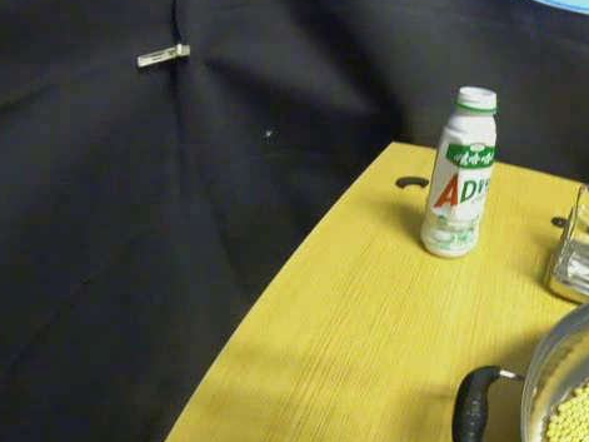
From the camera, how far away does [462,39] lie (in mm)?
582

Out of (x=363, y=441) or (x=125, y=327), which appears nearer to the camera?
(x=363, y=441)

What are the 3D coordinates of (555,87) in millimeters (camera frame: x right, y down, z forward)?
(411, -292, 555)

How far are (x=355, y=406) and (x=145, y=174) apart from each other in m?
0.587

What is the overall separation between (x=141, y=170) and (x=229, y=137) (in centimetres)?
19.5

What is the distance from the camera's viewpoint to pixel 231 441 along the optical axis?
24.6 centimetres

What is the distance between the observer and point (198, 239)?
0.799m

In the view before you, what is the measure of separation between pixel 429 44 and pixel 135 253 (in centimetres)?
63.3

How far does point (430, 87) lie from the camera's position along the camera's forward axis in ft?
2.109

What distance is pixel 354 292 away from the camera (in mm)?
371

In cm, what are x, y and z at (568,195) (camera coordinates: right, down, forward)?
(41.8, -6.4, 52.4)

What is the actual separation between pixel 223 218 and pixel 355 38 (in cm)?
46.2

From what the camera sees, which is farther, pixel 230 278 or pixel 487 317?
pixel 230 278

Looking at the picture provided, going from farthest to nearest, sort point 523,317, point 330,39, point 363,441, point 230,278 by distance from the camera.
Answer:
point 230,278, point 330,39, point 523,317, point 363,441

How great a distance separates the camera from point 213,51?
28.45 inches

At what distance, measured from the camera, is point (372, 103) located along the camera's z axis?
69.7 cm

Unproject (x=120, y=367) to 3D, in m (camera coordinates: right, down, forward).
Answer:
(-0.350, 0.271, 0.663)

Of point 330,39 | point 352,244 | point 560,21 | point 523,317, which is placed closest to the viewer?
point 523,317

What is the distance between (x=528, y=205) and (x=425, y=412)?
1.297 feet

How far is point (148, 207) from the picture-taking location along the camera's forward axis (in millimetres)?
700

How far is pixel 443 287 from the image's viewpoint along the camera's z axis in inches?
14.42

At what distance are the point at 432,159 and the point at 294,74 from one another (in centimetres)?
31.6

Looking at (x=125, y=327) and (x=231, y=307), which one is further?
(x=231, y=307)
